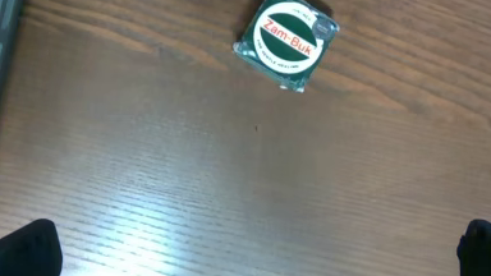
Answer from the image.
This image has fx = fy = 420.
[request] How wide is the teal packet at <283, 45>, so I know how far to open the claw, in centimeters? Answer in a sentence.
[reply] Edge to edge, the teal packet at <283, 45> spans 6.0 centimeters.
[request] How far is the teal packet at <283, 45> from me, looking through this camera, in centimeters? Answer in a sentence.
[reply] Measured from the camera, the teal packet at <283, 45> is 32.3 centimeters away.
